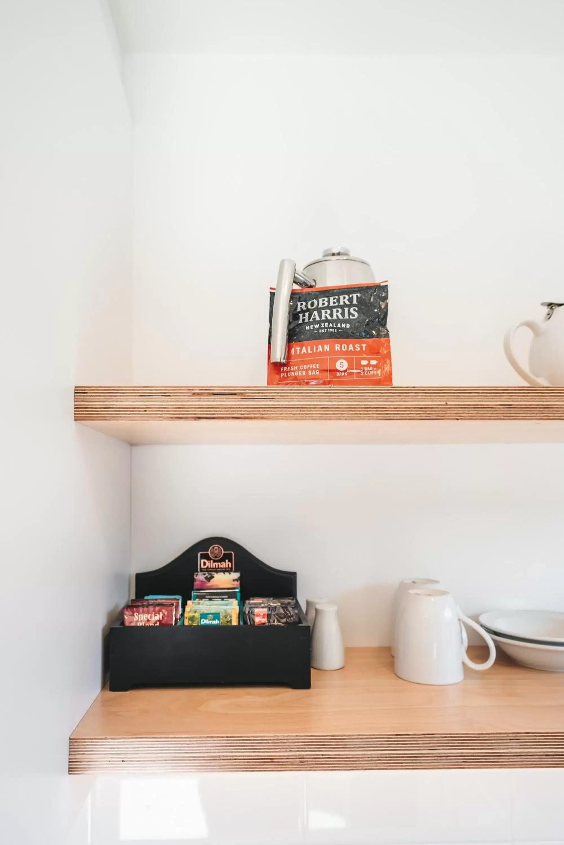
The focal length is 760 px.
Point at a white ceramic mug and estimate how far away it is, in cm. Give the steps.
Position in the image: (434, 639)
Endpoints: (412, 590), (454, 683)
Span in pixels = √((454 − 412)² + (683 − 590)²) = 102 px
Actual span ≈ 11.0 cm
Distance from the camera = focal length × actual span / span in pixels = 760 × 11.0 / 102 = 82.0 cm
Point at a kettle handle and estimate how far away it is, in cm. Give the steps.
Position in the image: (284, 307)
Endpoints: (274, 362), (291, 258)
Span in pixels = √((291 − 274)² + (362 − 258)²) = 105 px
Actual span ≈ 11.1 cm
Distance from the camera = focal length × actual span / span in pixels = 760 × 11.1 / 105 = 80.3 cm
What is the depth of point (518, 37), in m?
0.994
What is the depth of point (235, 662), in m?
0.797
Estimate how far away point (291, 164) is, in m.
1.009
